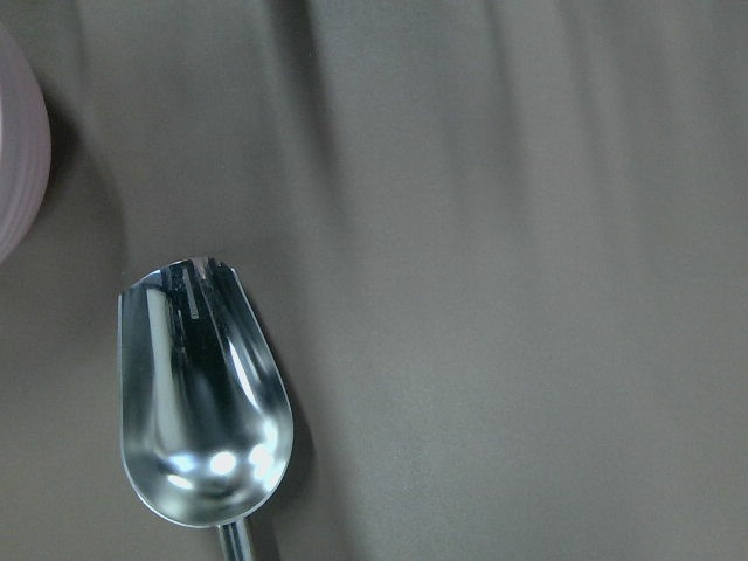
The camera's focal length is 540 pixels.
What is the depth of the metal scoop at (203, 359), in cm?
30.2
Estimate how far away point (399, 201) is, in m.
0.320
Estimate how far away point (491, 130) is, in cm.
31.6
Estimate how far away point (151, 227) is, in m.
0.326
